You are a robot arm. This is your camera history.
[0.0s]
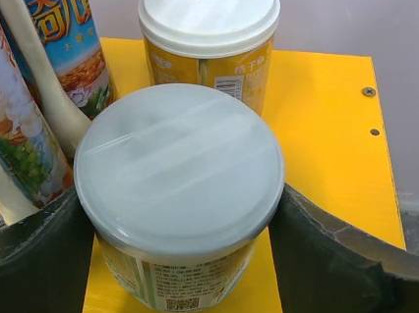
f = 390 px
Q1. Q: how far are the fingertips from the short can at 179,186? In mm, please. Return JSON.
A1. {"result_mm": 34}

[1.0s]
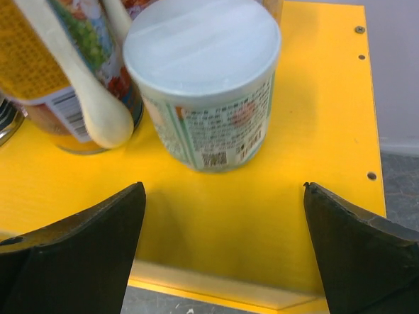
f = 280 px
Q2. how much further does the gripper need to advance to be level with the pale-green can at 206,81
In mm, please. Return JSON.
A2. {"result_mm": 7}

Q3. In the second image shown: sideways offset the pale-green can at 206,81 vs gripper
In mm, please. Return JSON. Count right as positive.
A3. {"right_mm": -6}

